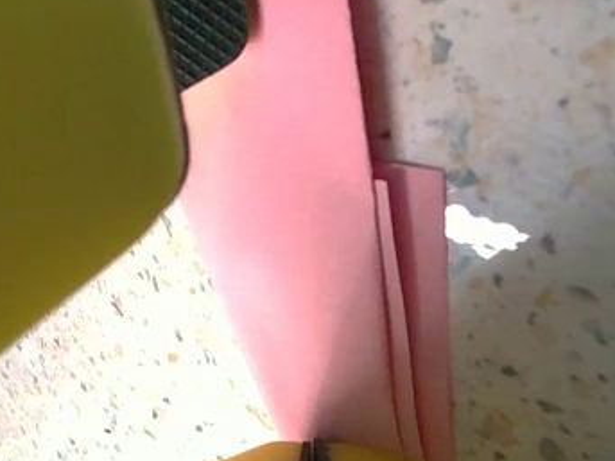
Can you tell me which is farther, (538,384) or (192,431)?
(192,431)

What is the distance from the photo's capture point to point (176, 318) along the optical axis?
0.117m

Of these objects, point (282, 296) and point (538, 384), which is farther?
point (282, 296)

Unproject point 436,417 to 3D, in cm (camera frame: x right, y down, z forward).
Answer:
(1.4, 2.0, 7.7)

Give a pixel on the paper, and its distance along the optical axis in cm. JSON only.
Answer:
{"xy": [294, 208], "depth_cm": 8.1}

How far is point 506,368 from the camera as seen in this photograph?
6.8cm

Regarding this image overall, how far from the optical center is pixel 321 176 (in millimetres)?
76

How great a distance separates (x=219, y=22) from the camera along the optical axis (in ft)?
0.242

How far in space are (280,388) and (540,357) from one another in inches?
1.66

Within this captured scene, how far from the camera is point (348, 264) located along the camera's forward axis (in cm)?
7.8

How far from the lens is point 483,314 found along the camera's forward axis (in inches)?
2.68

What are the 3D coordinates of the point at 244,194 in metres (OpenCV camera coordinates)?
(-0.008, -0.004, 0.088)

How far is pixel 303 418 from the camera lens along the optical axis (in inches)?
3.73

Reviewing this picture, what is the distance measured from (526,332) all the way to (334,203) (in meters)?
0.024

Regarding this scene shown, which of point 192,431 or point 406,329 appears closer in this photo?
point 406,329

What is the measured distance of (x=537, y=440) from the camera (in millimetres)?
69

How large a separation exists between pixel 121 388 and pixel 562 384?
0.339 feet
